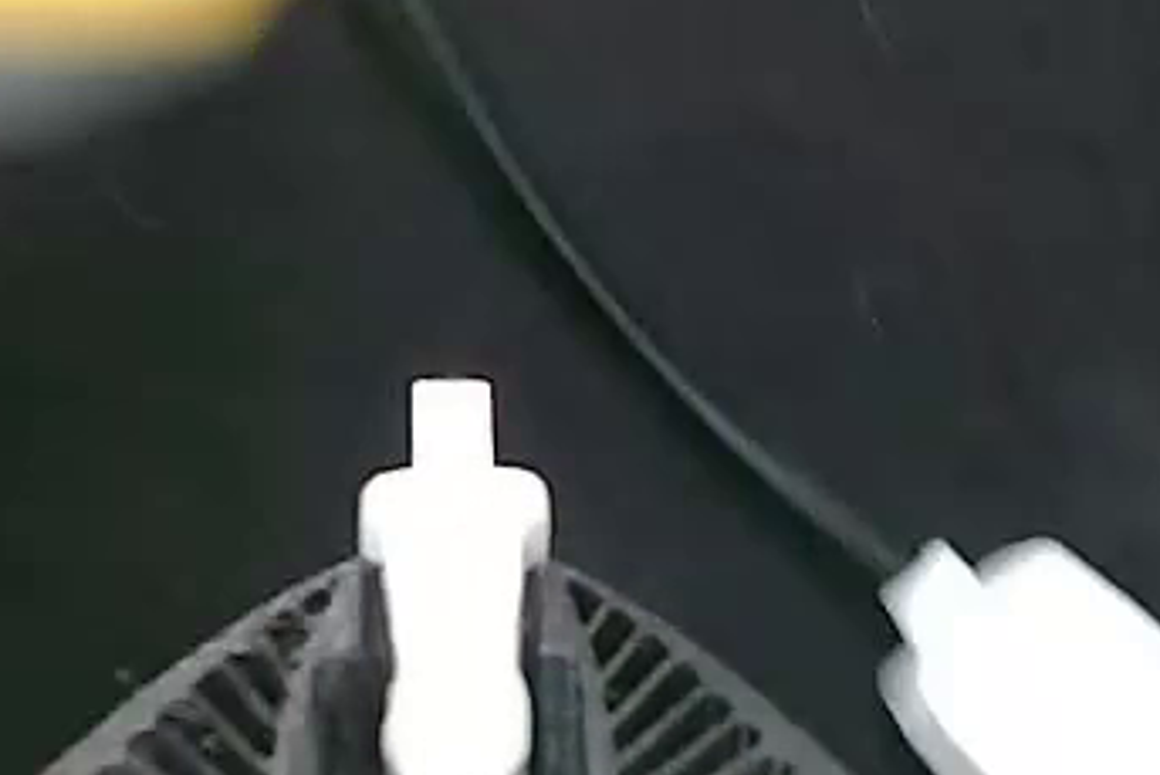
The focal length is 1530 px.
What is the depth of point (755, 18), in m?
0.227
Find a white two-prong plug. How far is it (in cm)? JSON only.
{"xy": [454, 705], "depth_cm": 11.8}
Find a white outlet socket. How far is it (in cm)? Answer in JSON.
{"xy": [1114, 753], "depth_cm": 18.7}
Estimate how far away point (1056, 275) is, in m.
0.223
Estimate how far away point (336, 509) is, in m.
0.203
